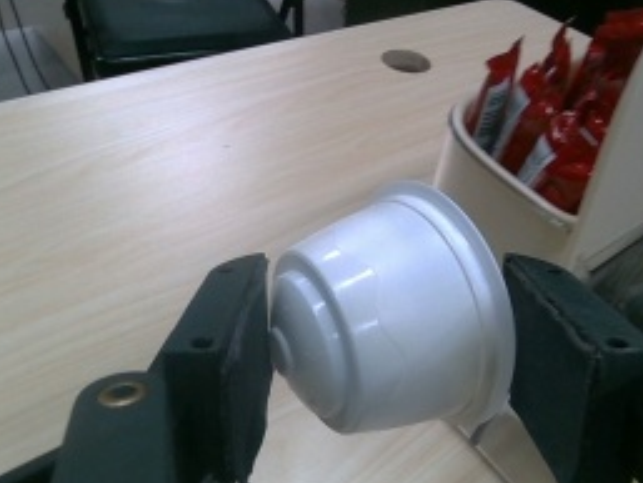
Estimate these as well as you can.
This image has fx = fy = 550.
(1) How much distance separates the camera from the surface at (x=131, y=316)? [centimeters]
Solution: around 29.1 cm
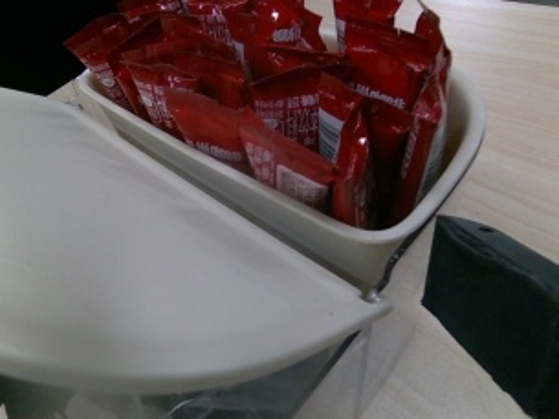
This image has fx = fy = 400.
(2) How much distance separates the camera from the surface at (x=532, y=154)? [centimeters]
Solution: around 28.3 cm
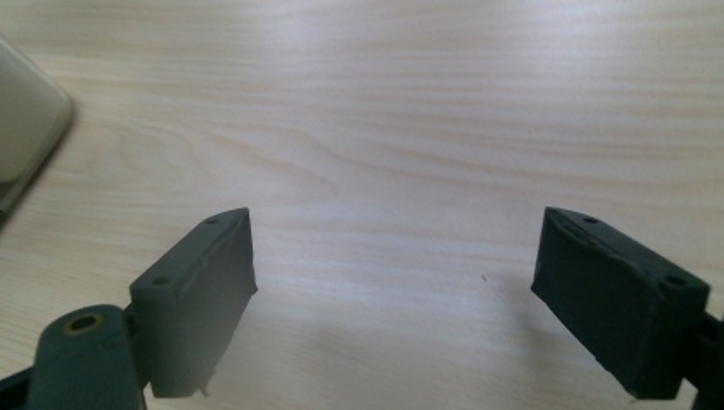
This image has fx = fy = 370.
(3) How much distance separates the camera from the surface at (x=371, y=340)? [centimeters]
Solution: around 12.0 cm
